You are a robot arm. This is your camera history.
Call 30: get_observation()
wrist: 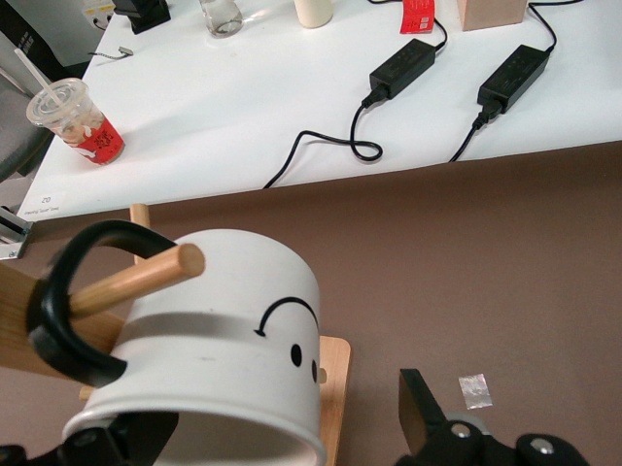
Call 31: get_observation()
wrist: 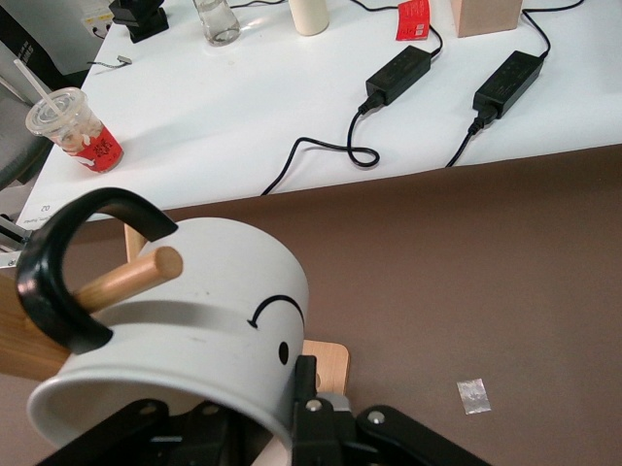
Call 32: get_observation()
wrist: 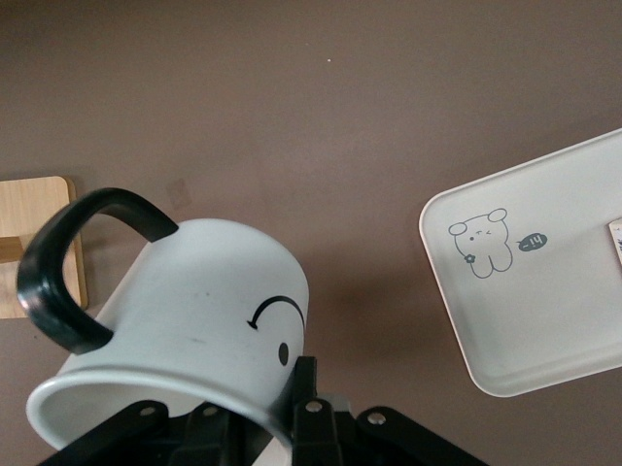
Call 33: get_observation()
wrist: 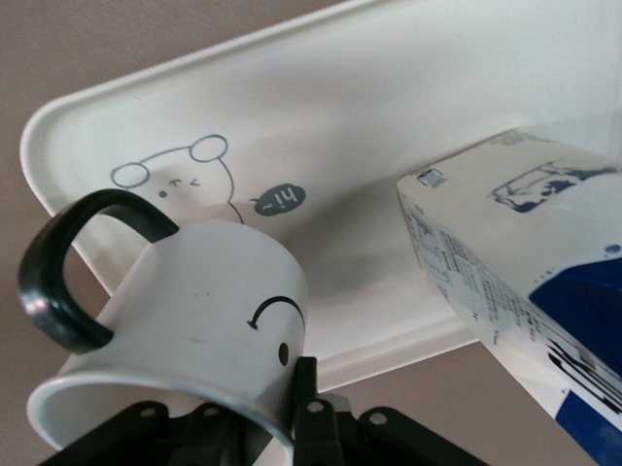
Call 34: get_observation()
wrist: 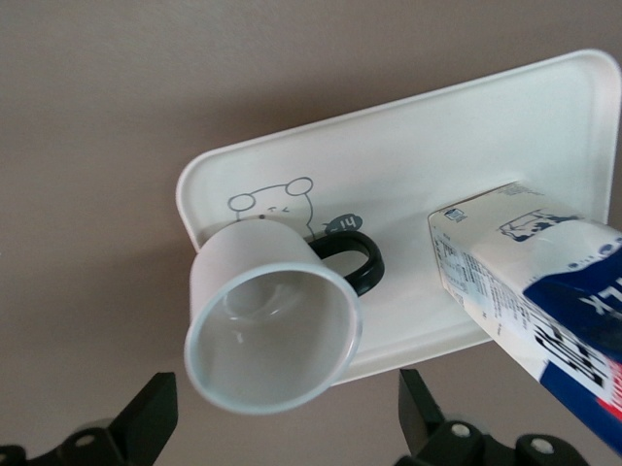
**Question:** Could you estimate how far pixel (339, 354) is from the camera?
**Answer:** It's 22 centimetres away.

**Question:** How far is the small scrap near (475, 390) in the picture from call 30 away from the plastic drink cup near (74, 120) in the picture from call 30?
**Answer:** Approximately 67 centimetres.

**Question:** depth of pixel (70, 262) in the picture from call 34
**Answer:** It's roughly 26 centimetres from the lens.

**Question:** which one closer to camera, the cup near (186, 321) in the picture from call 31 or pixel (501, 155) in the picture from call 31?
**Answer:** The cup near (186, 321) in the picture from call 31.

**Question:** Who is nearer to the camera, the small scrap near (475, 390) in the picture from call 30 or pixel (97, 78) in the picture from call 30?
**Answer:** Should be the small scrap near (475, 390) in the picture from call 30.

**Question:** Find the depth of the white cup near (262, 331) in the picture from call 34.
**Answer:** About 27 centimetres.

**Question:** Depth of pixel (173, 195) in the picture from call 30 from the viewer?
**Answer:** It's about 59 centimetres away.

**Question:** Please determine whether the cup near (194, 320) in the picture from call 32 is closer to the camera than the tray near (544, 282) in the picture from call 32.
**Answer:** yes

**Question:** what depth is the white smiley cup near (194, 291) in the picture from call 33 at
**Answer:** Its depth is about 13 centimetres.

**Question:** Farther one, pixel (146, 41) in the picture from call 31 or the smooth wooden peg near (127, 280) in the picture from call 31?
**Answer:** Pixel (146, 41) in the picture from call 31 is further away.

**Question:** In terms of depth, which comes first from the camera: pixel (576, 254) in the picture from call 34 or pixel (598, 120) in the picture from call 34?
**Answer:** The nearer one is pixel (576, 254) in the picture from call 34.

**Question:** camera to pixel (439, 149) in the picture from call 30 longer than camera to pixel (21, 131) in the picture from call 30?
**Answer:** no

